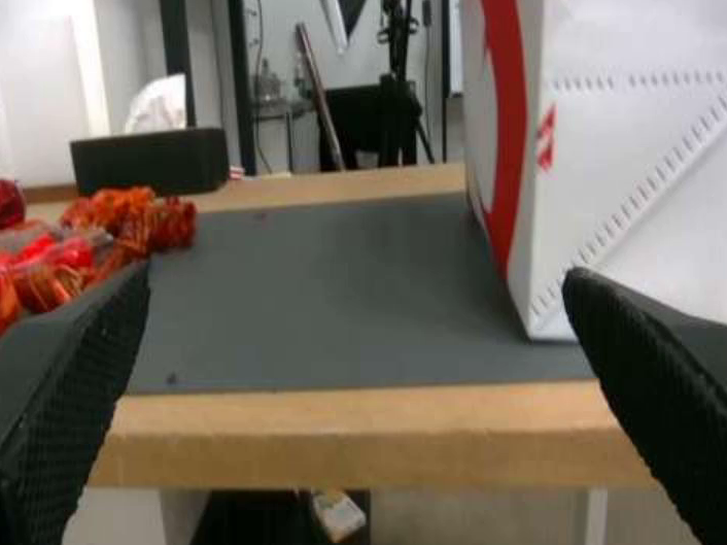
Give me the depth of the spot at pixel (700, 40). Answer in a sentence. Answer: The image puts the spot at pixel (700, 40) at a depth of 0.23 m.
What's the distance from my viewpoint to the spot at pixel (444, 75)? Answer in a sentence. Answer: In this image, the depth of the spot at pixel (444, 75) is roughly 2.58 m.
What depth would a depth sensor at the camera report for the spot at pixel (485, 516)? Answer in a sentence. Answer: The spot at pixel (485, 516) lies at roughly 1.39 m from the camera.
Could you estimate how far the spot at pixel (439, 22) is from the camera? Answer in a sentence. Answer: The camera depth at the spot at pixel (439, 22) is 2.59 m.
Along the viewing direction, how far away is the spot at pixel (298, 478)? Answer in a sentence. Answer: The spot at pixel (298, 478) has a depth from the camera of 0.21 m.
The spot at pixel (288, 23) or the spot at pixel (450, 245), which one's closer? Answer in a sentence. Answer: Between the spot at pixel (450, 245) and the spot at pixel (288, 23), the one more in the foreground is the spot at pixel (450, 245).
